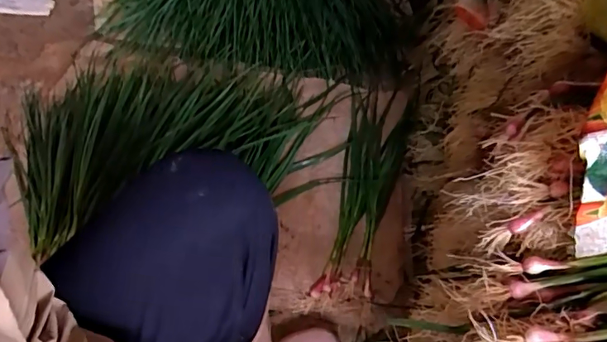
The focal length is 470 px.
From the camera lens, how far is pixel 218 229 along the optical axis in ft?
1.187

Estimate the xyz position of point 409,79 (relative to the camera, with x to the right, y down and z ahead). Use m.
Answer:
(0.244, -0.209, 1.075)

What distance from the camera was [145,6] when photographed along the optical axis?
1154 mm

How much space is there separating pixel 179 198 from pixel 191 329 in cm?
10.5

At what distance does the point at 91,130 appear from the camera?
0.847m

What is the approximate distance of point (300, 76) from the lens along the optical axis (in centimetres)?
108.6

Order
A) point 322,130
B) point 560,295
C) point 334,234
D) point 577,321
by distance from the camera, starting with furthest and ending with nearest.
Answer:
point 322,130
point 334,234
point 560,295
point 577,321

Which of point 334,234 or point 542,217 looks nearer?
point 542,217

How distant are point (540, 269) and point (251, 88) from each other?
739 mm

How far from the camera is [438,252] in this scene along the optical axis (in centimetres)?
69.9

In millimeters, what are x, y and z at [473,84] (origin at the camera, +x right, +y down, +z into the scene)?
(239, -121, 660)

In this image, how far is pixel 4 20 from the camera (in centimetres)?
122.4

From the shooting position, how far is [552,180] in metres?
0.434

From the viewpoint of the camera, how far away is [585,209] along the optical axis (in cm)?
38.5

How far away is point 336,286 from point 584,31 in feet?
1.728

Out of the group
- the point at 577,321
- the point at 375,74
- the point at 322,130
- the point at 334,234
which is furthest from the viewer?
the point at 375,74

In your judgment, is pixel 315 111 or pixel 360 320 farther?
pixel 315 111

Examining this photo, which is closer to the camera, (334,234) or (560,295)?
(560,295)

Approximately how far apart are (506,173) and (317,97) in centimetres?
64.7

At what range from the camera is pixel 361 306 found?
0.789 m

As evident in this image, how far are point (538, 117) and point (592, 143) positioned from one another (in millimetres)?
108

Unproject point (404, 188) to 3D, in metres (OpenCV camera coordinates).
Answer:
(0.198, 0.034, 0.914)

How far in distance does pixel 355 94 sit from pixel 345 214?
293mm
